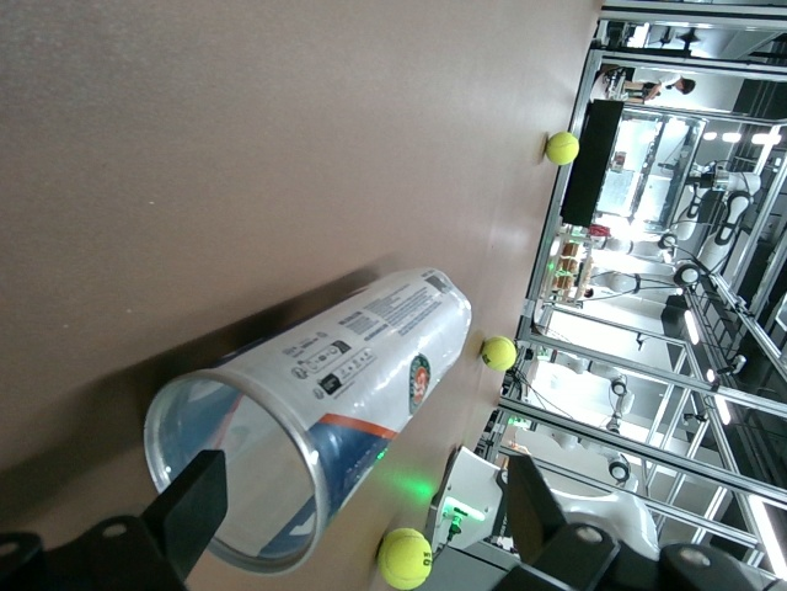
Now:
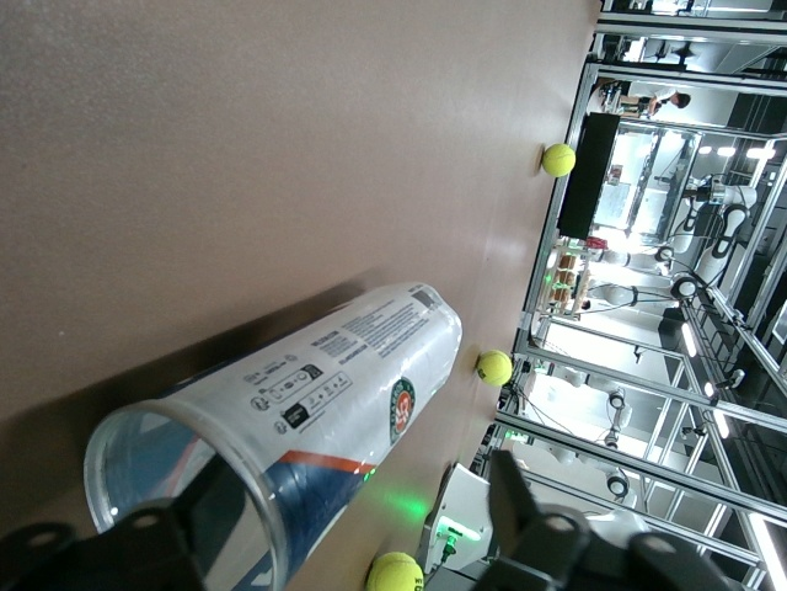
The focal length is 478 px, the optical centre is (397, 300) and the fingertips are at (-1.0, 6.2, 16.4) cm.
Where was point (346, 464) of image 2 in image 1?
[374, 428]
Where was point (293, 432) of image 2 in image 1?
[329, 398]
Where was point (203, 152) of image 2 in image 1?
[243, 149]
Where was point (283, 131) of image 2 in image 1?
[309, 127]
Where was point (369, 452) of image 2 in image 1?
[392, 419]
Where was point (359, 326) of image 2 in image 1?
[379, 308]
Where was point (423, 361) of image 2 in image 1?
[437, 340]
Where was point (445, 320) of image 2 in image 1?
[456, 303]
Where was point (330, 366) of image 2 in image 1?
[356, 342]
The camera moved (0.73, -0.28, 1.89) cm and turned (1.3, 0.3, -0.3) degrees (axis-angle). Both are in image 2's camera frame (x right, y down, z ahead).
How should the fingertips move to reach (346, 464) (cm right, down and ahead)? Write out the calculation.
Same point in image 1: (374, 428)
Lens distortion: small
Without the rotation = (374, 428) rotated by (-1.3, -0.3, 0.3) degrees = (371, 440)
Disparity in x = 371 - 346 = 25 px
Pixels from centre = 371 - 397 = -26 px
Depth = (focal length * move right - pixels from centre * move ahead) / disparity = (478 * 0.73 - (-26) * 1.89) / 25 = (348.94 - (-49.14)) / 25 = 398.08 / 25 = 15.9 cm
Right of the camera = (x - centre x) * depth / focal length = (346 - 397) * 15.9 / 478 = -1.7 cm
Down from the camera = (y - centre y) * depth / focal length = (464 - 300) * 15.9 / 478 = 5.5 cm
From the fingertips = (right, down, depth) - fingertips = (-1.7, 5.5, 15.9) - (-1.0, 6.2, 16.4) = (-0.7, -0.7, -0.5) cm
Would closing now pinch that exact spot? yes
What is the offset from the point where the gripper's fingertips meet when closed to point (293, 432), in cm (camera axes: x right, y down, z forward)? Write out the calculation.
Same point in image 1: (329, 398)
Lens distortion: small
Without the rotation = (329, 398) rotated by (-1.3, -0.3, 0.3) degrees = (326, 409)
Disparity in x = 326 - 293 = 33 px
Pixels from centre = 326 - 397 = -71 px
Depth = (focal length * move right - pixels from centre * move ahead) / disparity = (478 * 0.73 - (-71) * 1.89) / 33 = (348.94 - (-134.19)) / 33 = 483.13 / 33 = 14.6 cm
Right of the camera = (x - centre x) * depth / focal length = (293 - 397) * 14.6 / 478 = -3.2 cm
Down from the camera = (y - centre y) * depth / focal length = (432 - 300) * 14.6 / 478 = 4.0 cm
From the fingertips = (right, down, depth) - fingertips = (-3.2, 4.0, 14.6) - (-1.0, 6.2, 16.4) = (-2.2, -2.2, -1.8) cm
Would closing now pinch that exact spot? no
